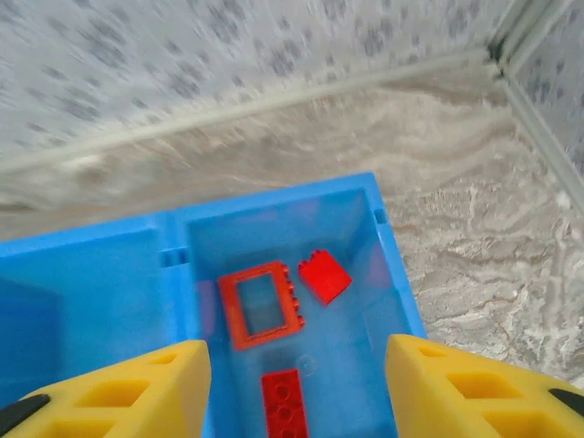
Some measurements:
Q1. Still short of the blue bin at column 126, row 287 after the jaws advance 100 mm straight ahead?
[A] Yes
[B] No
A1. A

Q2. Is the blue bin at column 126, row 287 on the gripper's right or left side?
[A] right
[B] left
A2. B

